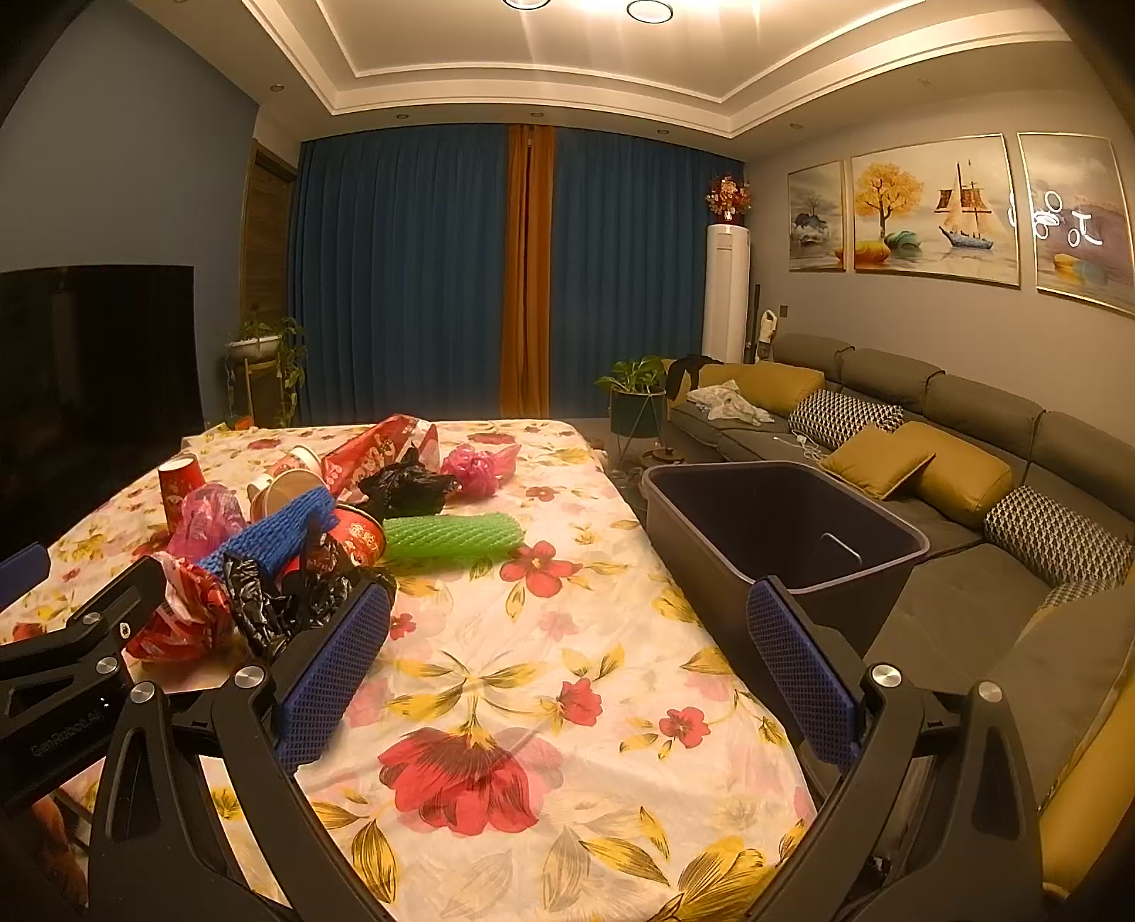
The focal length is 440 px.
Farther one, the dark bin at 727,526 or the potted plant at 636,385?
The potted plant lies farther out.
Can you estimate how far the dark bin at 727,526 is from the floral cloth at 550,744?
It comes to 342 millimeters.
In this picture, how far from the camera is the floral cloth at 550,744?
Depth: 198 millimeters.
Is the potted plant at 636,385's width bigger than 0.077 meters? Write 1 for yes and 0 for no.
1
